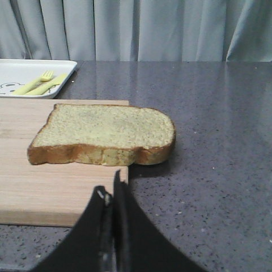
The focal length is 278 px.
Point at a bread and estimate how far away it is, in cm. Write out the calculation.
Position in the image: (105, 135)
Endpoints: (37, 134), (175, 136)
Span in pixels = √((175 − 37)² + (136 − 134)²) = 138 px
Real span ≈ 13.9 cm
Depth = focal length × real span / span in pixels = 278 × 13.9 / 138 = 28.0 cm
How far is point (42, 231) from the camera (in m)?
0.21
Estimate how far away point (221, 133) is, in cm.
35.8
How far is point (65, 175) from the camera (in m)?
0.25
